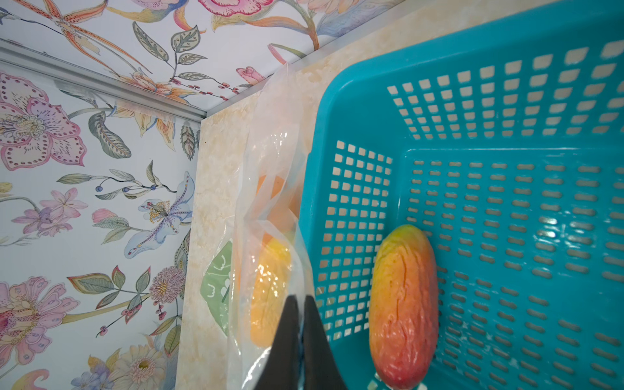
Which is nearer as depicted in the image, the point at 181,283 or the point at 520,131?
the point at 520,131

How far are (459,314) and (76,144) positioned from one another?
2.322 feet

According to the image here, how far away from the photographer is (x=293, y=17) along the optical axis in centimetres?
29.9

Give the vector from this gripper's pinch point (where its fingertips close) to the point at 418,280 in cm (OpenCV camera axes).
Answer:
(8.5, 1.5, 6.9)

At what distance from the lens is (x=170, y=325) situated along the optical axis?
59.9 centimetres

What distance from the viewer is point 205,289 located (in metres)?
0.489

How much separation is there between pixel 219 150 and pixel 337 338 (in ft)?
1.478

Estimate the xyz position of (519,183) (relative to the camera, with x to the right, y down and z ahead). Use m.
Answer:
(0.164, -0.002, 0.166)

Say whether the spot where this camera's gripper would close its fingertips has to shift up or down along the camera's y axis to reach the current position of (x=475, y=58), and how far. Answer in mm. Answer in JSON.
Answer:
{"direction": "up", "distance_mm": 114}

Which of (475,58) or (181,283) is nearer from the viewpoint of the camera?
(475,58)

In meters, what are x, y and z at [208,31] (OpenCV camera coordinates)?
(-0.147, -0.222, 0.334)

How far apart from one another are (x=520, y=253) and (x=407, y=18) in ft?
0.787

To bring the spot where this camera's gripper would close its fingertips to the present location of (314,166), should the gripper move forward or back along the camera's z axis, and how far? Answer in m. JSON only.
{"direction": "forward", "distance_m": 0.078}

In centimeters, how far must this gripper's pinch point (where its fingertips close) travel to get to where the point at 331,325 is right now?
12.0

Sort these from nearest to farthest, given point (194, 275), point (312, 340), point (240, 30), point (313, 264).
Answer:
point (312, 340), point (313, 264), point (240, 30), point (194, 275)

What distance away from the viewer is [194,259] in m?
0.555

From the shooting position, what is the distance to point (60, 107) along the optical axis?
0.450m

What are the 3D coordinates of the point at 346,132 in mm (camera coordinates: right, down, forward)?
(35, -42, 180)

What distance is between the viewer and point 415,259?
0.169m

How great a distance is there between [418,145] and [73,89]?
2.202 ft

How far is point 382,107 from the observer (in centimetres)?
17.3

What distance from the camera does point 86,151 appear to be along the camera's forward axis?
479 mm

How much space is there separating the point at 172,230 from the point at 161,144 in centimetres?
21.9

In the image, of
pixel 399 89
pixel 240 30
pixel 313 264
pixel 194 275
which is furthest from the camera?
pixel 194 275

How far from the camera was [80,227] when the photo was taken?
18.60 inches

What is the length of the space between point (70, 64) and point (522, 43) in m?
0.679

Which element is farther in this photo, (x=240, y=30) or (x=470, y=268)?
(x=240, y=30)
